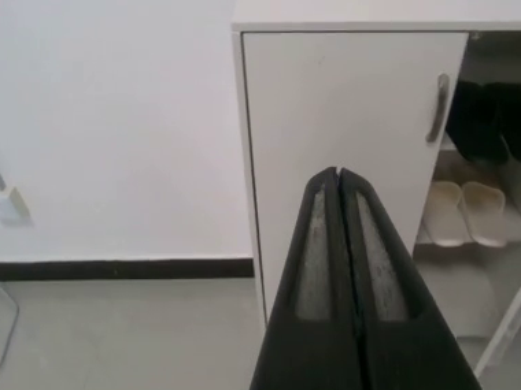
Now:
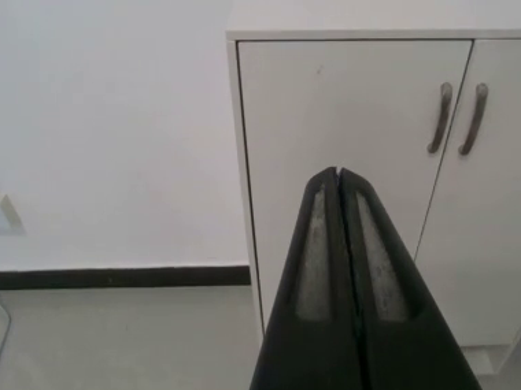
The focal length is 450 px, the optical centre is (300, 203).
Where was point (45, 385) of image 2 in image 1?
[52, 373]
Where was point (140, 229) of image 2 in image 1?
[145, 221]
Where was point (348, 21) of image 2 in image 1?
[349, 14]
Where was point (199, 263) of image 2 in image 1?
[203, 256]
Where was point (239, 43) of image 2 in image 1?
[244, 34]
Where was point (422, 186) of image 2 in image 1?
[421, 176]
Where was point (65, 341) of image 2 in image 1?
[71, 331]
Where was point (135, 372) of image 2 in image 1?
[139, 362]
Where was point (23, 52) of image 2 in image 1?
[34, 47]
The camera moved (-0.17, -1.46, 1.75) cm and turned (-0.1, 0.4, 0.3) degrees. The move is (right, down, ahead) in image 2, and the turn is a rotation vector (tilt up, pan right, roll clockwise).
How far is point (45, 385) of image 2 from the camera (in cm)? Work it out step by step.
Match in image 1: (52, 373)
Lens distortion: small
With the camera's turn undone = (52, 373) rotated by (0.1, -0.4, -0.3) degrees = (49, 374)
Parallax in y = 374 − 385 = -11 px
Pixels from centre = 374 − 203 = 171 px
Depth = (focal length × move down − pixels from centre × move ahead) ÷ parallax = (450 × (-1.46) − 171 × 1.75) ÷ (-11) = (-657 − 299.25) ÷ (-11) = -956.25 ÷ (-11) = 86.9 cm
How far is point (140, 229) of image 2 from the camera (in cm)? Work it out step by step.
Match in image 1: (145, 221)
Lens distortion: small
With the camera's turn undone = (145, 221) rotated by (0.1, -0.4, -0.3) degrees = (142, 221)
Parallax in y = 221 − 229 = -8 px, too small to triangulate
Depth ≈ 91.9 cm
